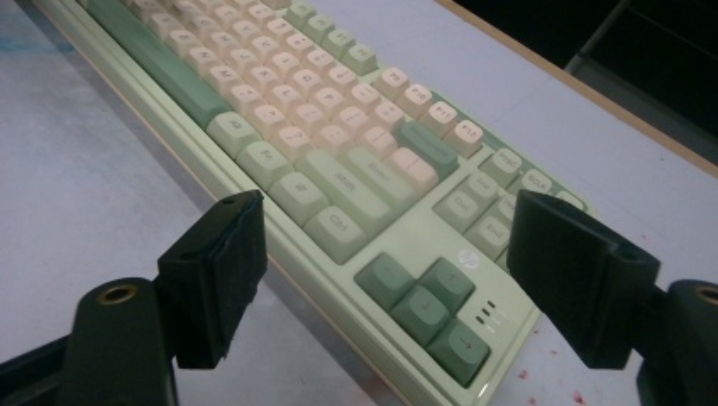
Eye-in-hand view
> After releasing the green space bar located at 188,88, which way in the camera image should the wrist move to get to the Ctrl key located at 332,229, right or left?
Right.
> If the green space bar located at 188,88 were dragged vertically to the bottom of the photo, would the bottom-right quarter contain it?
No.
